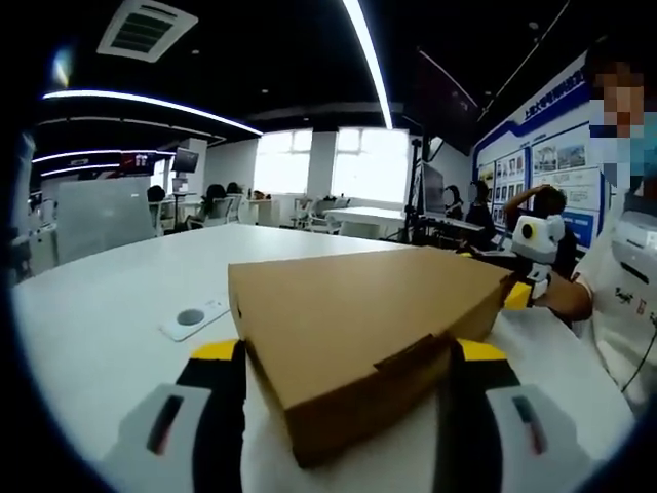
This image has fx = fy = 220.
depth reading for pixel (348, 183):
4.66 m
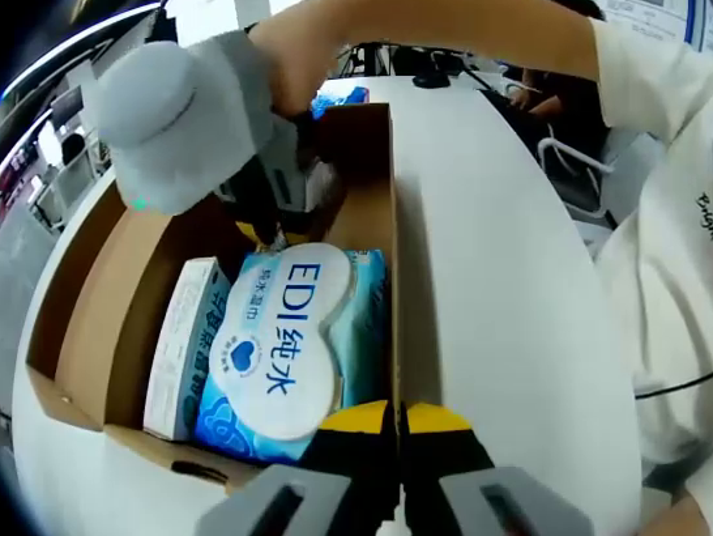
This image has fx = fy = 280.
depth reading for pixel (338, 404):
0.12 m
